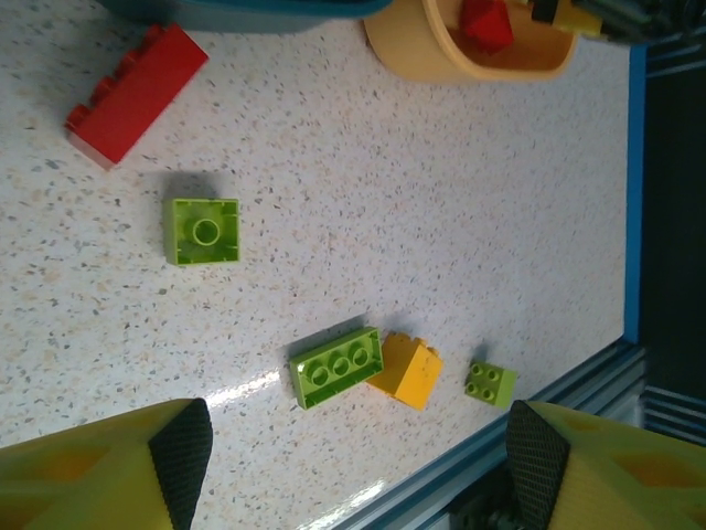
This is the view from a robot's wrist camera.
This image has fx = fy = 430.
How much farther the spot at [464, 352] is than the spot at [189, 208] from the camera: 16.3 cm.
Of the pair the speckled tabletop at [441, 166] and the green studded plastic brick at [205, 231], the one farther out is the speckled tabletop.
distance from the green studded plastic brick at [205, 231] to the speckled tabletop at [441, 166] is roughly 19.3 cm
